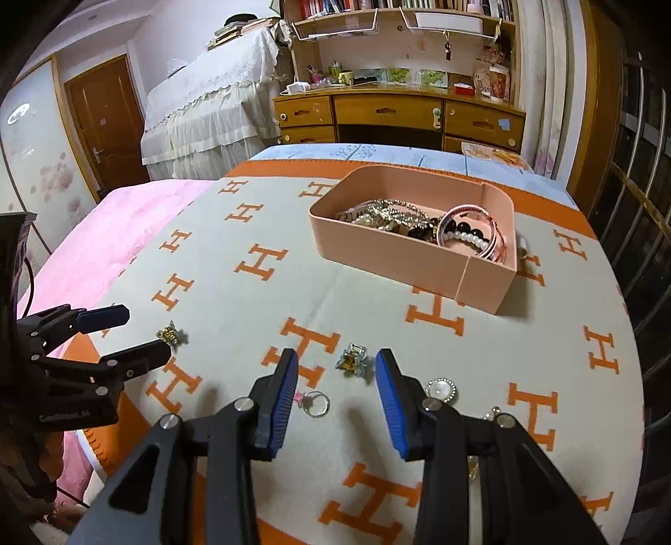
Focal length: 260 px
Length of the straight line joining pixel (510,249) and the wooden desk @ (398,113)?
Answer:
approx. 100.6 centimeters
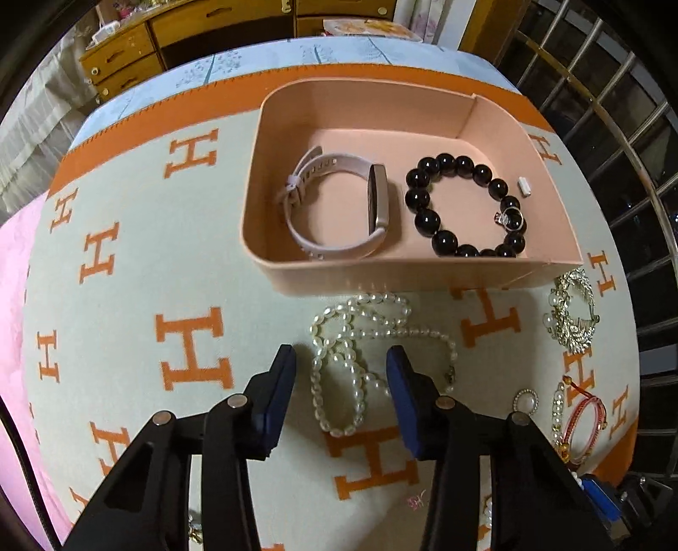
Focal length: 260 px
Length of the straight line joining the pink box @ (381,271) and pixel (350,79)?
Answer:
approx. 12.7 centimeters
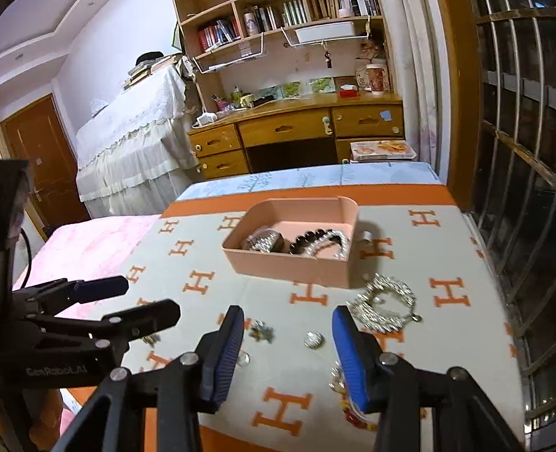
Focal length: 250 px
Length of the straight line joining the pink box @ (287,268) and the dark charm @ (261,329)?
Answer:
approx. 8.3 centimeters
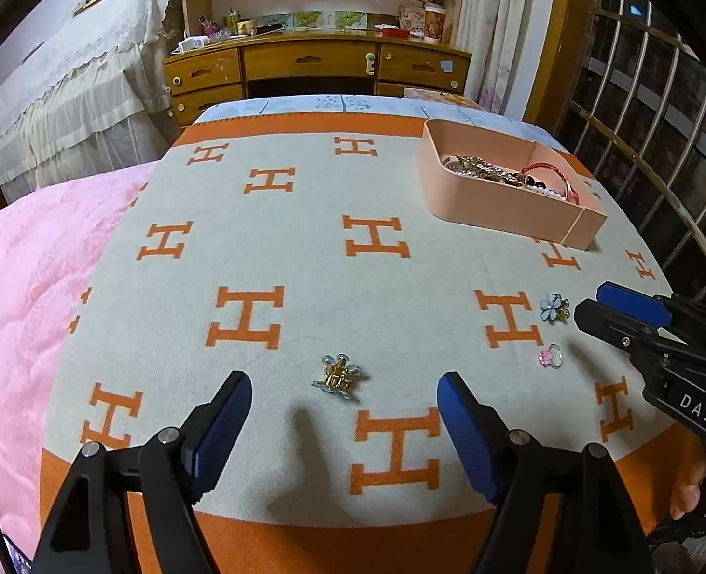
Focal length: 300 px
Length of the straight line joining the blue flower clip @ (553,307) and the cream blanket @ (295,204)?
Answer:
approx. 21.8 centimeters
